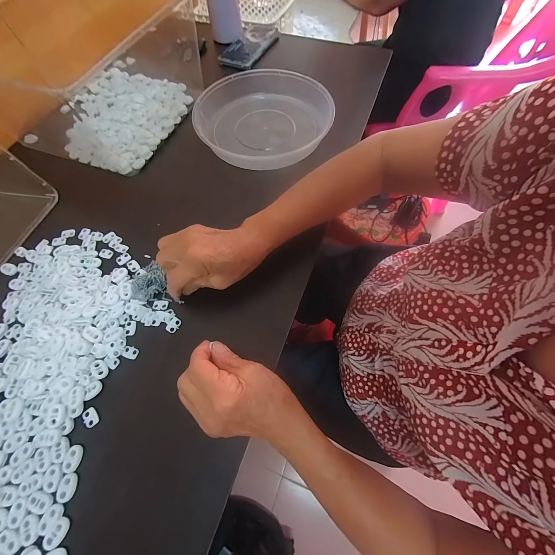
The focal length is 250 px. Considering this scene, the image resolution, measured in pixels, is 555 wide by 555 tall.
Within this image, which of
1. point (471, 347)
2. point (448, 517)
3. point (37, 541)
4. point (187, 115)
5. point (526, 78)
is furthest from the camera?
point (526, 78)

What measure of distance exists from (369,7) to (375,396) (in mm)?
1171

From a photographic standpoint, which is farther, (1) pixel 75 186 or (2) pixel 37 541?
(1) pixel 75 186

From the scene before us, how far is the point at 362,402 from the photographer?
35.2 cm

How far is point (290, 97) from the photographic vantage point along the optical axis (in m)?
0.492

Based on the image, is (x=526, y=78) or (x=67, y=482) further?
(x=526, y=78)

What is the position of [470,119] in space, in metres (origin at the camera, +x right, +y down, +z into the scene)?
(0.164, -0.135, 0.215)

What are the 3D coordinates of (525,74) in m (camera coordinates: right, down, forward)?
(0.677, -0.556, 0.692)

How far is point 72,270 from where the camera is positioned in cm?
33.8

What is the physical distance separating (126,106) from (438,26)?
1181mm

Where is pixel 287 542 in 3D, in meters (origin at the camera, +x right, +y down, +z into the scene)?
(0.029, 0.789, 0.754)

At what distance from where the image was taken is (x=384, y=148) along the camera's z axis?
0.964ft

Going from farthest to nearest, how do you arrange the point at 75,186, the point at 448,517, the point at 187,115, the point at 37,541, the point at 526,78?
the point at 526,78 > the point at 187,115 > the point at 75,186 > the point at 448,517 > the point at 37,541

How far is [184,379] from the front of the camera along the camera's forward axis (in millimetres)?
234

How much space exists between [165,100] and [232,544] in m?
1.139

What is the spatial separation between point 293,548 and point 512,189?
3.424 ft

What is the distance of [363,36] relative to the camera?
3.409 ft

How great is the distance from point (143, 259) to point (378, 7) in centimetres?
110.7

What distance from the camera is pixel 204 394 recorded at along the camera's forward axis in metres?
0.219

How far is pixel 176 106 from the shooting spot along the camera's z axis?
1.588ft

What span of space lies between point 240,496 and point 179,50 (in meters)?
1.267

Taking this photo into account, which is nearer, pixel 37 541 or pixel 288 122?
pixel 37 541

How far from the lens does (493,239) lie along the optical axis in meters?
0.201
